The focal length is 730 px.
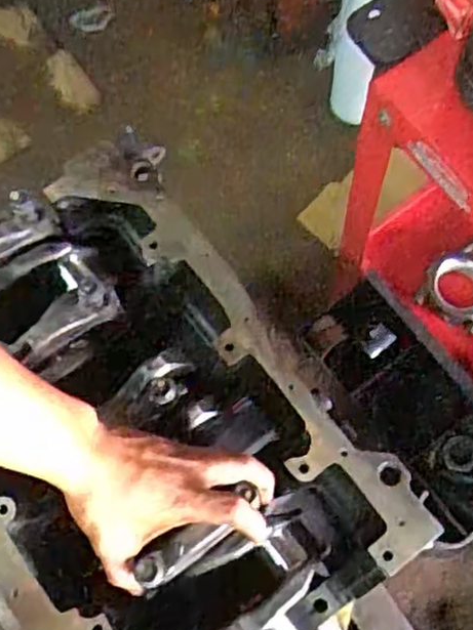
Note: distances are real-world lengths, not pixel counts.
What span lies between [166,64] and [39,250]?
0.922 m

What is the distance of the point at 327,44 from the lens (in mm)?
1256

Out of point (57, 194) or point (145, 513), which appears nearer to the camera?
point (145, 513)

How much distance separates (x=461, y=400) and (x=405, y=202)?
25.1 centimetres

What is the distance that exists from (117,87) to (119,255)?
90.8 centimetres

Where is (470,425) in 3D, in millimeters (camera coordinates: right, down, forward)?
(271, 128, 827)

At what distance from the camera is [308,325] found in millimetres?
890

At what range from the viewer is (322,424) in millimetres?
574

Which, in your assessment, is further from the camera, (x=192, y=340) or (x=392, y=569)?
(x=192, y=340)

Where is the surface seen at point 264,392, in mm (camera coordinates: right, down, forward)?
(28, 76, 713)

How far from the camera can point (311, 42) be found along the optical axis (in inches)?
50.59

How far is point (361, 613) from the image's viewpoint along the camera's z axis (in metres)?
0.817

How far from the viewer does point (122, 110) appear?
1506mm

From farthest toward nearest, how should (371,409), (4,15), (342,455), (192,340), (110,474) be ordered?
(4,15) → (371,409) → (192,340) → (342,455) → (110,474)

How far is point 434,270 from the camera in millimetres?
872

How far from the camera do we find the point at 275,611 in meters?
0.546

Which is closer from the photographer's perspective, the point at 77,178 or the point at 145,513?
the point at 145,513

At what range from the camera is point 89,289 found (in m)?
0.605

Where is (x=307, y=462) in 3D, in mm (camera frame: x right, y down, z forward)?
(55, 115, 562)

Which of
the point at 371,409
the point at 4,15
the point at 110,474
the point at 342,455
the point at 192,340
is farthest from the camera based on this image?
the point at 4,15

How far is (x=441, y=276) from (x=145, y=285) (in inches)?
15.76

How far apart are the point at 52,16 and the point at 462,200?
126.3cm

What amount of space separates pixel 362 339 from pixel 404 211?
17.5 cm
